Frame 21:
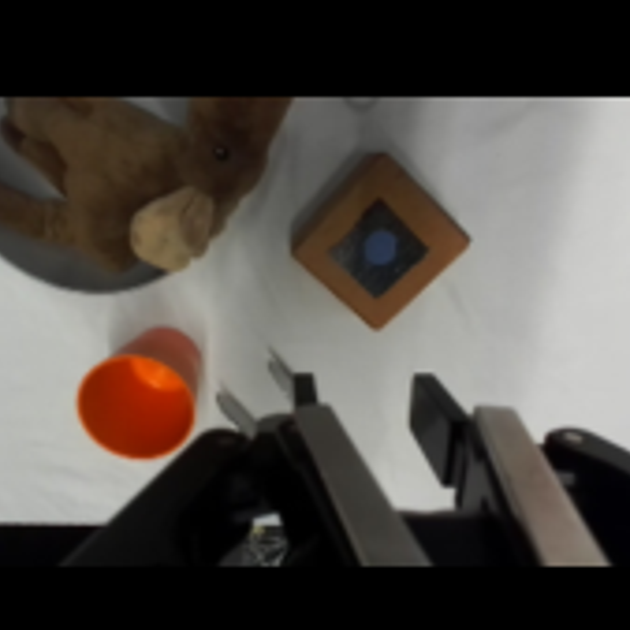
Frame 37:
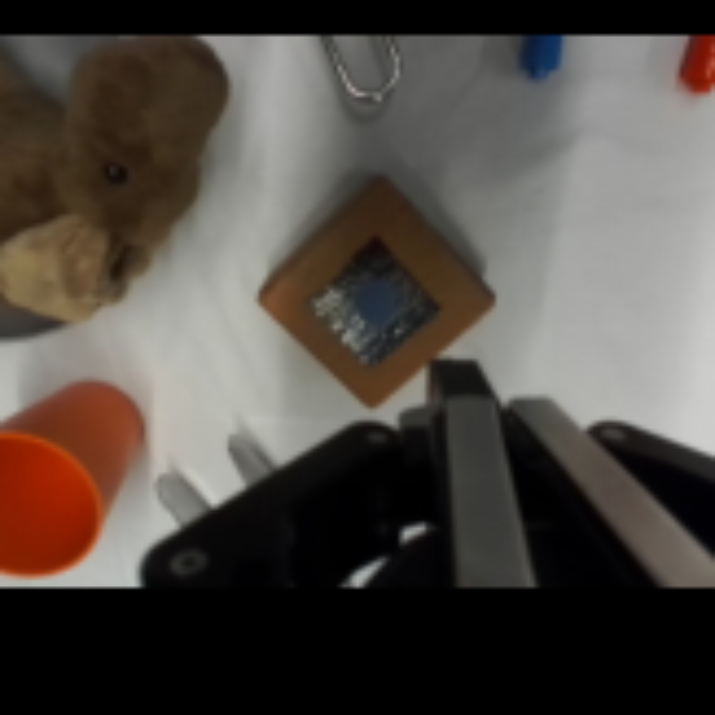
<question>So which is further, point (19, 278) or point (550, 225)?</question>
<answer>Point (550, 225).</answer>
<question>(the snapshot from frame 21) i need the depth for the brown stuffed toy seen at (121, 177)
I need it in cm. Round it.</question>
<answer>23 centimeters.</answer>
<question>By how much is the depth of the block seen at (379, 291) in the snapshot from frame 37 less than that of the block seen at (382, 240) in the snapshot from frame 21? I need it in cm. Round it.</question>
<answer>5 centimeters.</answer>
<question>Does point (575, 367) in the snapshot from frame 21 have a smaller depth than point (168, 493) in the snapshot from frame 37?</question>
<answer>No.</answer>
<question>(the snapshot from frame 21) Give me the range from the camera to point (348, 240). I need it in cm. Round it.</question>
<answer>31 centimeters.</answer>
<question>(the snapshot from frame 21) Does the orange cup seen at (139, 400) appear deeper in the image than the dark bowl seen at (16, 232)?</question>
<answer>Yes.</answer>
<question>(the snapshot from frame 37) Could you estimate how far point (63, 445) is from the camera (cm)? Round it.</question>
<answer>25 centimeters.</answer>
